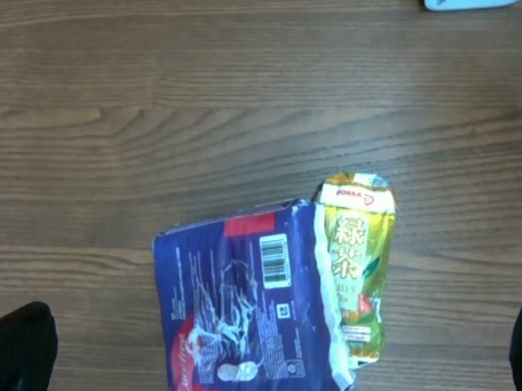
**Question:** From the jaws, how far left or right is the packet near [355, 195]? Answer in a sentence.
**Answer:** The left/right gap between the gripper fingers and the packet near [355, 195] measures 0.061 m to the right.

**Question:** Report the distance the packet near [355, 195] lies ahead of the fingertips along the gripper's heading. Answer in a sentence.
**Answer:** Depth-wise, along the approach, the packet near [355, 195] lies in front of the fingers by 0.218 m.

